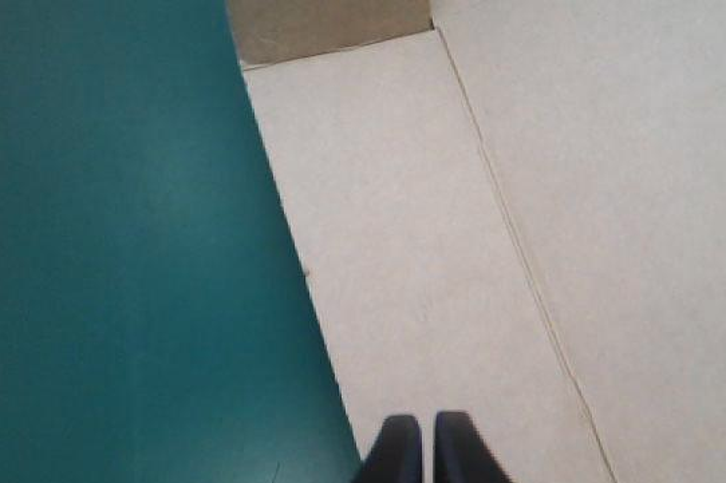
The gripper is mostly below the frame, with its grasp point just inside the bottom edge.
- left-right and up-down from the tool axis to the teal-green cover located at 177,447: Left 5 inches; down 5 inches.
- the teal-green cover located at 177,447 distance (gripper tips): 10 inches.
